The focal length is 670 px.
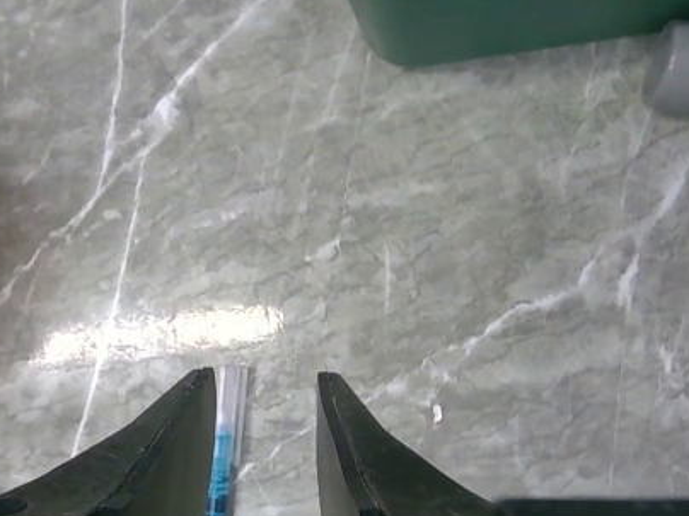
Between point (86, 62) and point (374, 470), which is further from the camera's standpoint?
point (86, 62)

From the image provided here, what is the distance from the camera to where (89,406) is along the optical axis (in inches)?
11.86

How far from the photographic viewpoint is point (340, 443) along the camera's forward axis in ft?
0.32

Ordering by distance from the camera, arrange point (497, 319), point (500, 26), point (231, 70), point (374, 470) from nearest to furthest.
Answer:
point (374, 470), point (500, 26), point (497, 319), point (231, 70)

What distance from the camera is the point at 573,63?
0.961 ft

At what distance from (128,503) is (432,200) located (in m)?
0.23

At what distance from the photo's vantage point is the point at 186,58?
0.32 m

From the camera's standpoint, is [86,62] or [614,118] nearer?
[614,118]

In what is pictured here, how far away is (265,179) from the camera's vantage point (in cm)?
30.5

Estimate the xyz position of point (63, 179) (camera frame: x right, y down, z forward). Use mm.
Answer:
(-137, -38, 320)

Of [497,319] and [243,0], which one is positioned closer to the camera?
[497,319]

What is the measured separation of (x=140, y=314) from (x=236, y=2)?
15.3cm

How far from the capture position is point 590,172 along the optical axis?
0.28 m

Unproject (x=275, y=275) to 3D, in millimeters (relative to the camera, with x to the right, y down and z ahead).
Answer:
(-31, 8, 298)

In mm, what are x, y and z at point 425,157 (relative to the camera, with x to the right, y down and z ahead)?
(34, -43, 296)

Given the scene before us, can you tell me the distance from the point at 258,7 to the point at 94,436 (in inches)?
8.43

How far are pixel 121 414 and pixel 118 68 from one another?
0.17 m

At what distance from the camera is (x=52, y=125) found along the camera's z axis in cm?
32.4

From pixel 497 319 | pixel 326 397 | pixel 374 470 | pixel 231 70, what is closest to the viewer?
pixel 374 470

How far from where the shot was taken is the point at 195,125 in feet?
1.03

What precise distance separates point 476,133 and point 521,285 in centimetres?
6.7

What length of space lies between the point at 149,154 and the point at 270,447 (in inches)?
5.81

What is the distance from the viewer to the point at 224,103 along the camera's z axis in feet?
1.03
